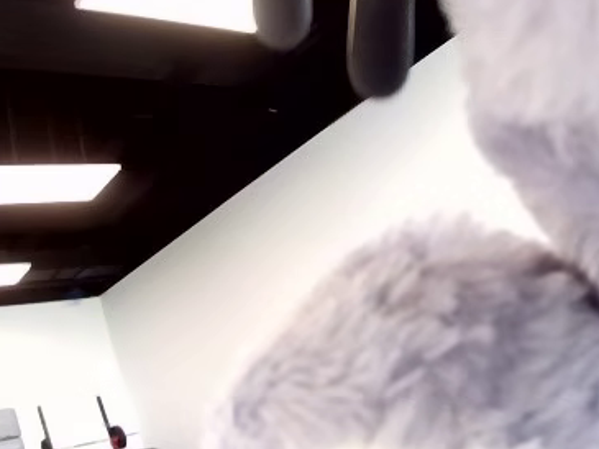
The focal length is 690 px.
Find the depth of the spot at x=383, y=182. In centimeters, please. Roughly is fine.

~473 centimeters

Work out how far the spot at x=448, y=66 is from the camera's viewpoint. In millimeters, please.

~4443 millimeters

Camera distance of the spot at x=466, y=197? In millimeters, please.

~4242 millimeters

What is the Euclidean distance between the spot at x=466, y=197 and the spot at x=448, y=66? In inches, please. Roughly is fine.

~36 inches

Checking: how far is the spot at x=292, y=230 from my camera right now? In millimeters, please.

~5307 millimeters

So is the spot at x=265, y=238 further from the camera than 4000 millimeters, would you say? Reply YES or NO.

YES

